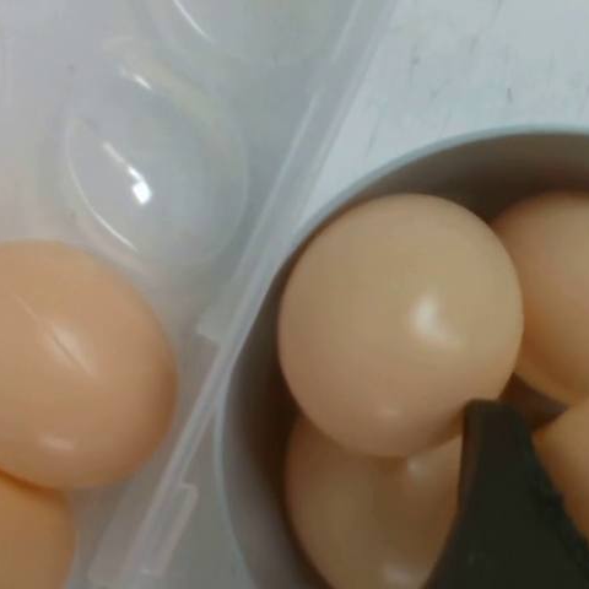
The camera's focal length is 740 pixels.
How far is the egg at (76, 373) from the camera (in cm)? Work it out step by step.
True size ≈ 4.8 cm
Edge pixels: (76, 249), (76, 487)
Size in the image = 487 - 249 = 238 px
Depth = focal length * true size / size in the image = 740 * 4.8 / 238 = 14.9 cm
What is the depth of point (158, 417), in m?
0.153
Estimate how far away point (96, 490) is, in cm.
18.0
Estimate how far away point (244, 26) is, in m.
0.174
